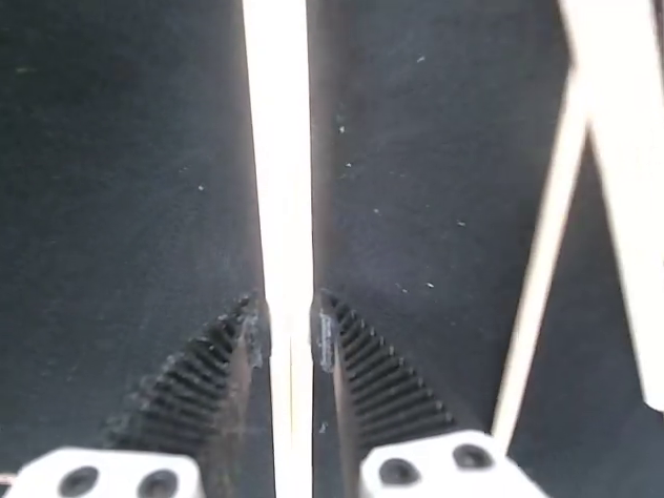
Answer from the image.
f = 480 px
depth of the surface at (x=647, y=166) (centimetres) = 13.4
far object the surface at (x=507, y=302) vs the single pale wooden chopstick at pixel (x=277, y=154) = surface at (x=507, y=302)
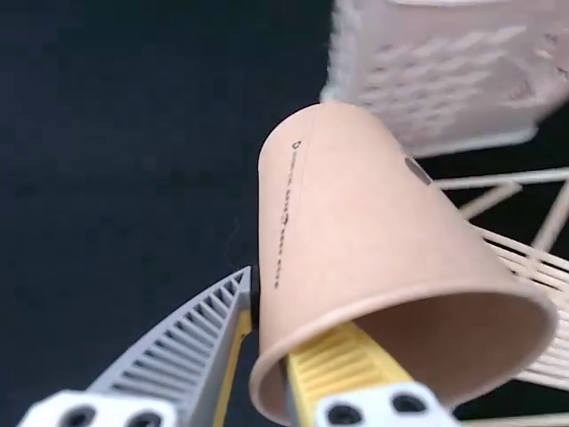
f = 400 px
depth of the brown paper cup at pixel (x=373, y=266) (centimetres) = 8.7
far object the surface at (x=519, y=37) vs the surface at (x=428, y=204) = surface at (x=519, y=37)
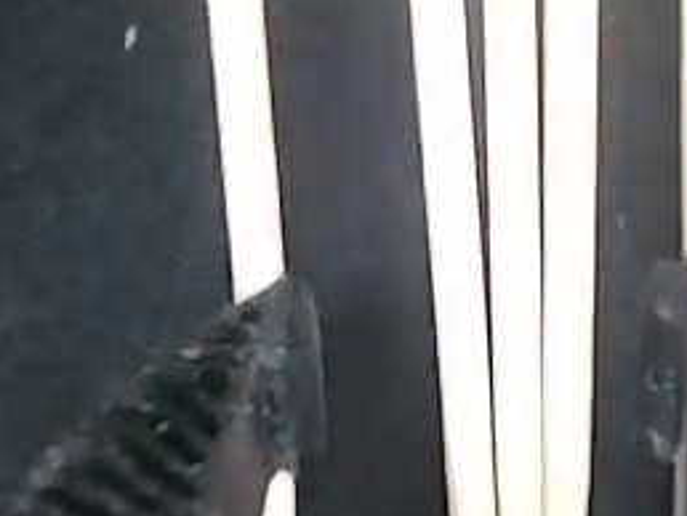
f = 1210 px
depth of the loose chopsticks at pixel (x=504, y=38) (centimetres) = 13.1
